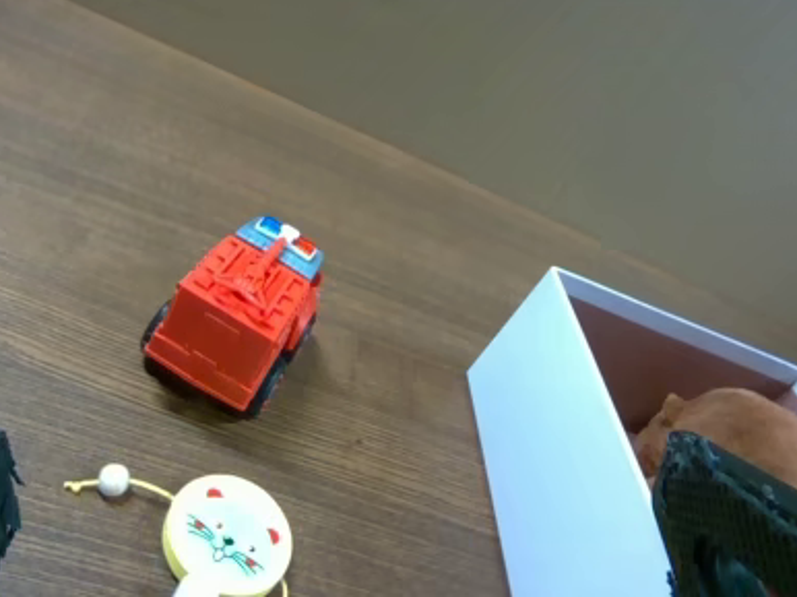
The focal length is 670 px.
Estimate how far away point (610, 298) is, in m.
0.37
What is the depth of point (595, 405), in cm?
28.2
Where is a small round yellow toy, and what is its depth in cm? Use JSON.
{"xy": [224, 525], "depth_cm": 25.7}
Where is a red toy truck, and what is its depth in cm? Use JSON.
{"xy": [228, 329], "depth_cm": 27.0}
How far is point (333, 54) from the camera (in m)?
0.59
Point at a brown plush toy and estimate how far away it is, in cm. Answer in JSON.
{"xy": [746, 424], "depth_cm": 34.5}
